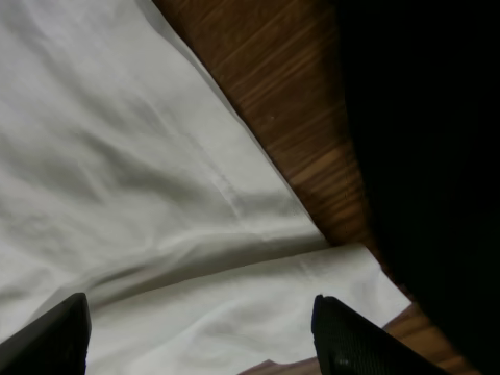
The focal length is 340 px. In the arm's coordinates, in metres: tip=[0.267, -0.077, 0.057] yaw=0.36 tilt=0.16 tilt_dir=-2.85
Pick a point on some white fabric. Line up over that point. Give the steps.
White fabric: at (80, 178)
Where the gripper would land: (233, 202)
Gap right in the picture ≈ -0.076 m
Gap up in the picture ≈ 0.005 m
Picture right, in the arm's axes = (cos(yaw), sin(yaw)) = (cos(0.36), sin(0.36)) = (0.936, 0.352)
Picture up, in the arm's axes = (-sin(yaw), cos(yaw)) = (-0.352, 0.936)
Move = gap right · picture right + gap up · picture up = -0.076 · (0.936, 0.352) + 0.005 · (-0.352, 0.936) = (-0.073, -0.022) m
New position = tip + move = (0.267, -0.077) + (-0.073, -0.022) = (0.194, -0.099) m
Length of the move = √((-0.073)² + (-0.022)²) = 0.076 m
Already lined up (within 0.02 m)? 0.076 ≥ 0.02, so no
